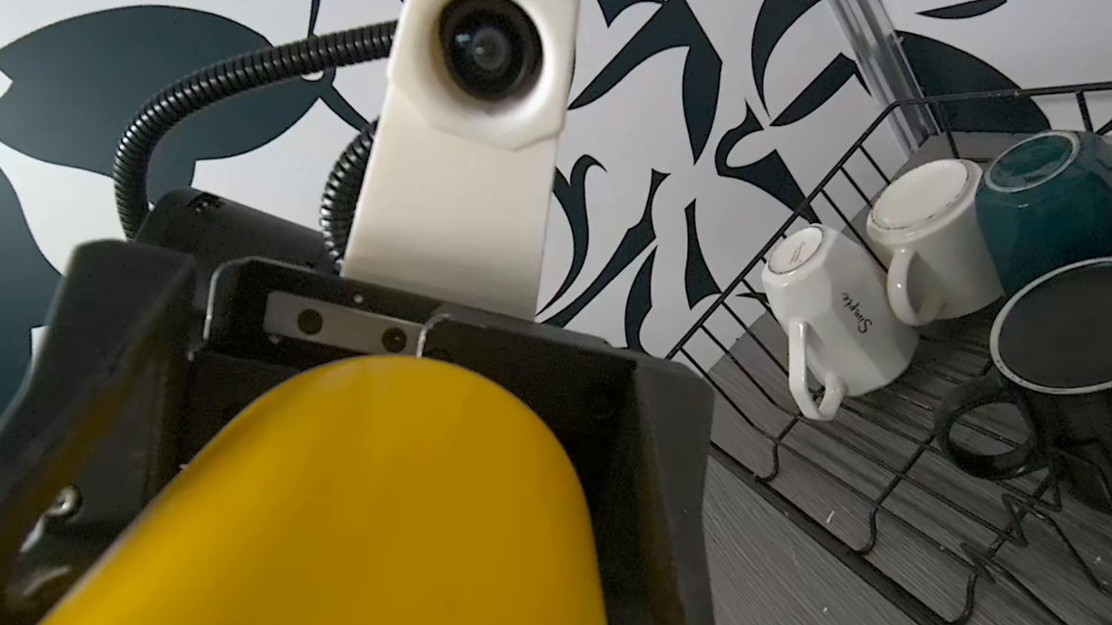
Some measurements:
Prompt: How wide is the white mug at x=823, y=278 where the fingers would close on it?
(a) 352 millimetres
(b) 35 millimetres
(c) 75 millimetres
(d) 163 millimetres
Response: (c) 75 millimetres

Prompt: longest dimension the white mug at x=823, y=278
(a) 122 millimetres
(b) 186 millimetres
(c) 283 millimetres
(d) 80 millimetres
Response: (a) 122 millimetres

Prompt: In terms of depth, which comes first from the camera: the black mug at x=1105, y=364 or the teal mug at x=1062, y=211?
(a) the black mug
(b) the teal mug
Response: (a) the black mug

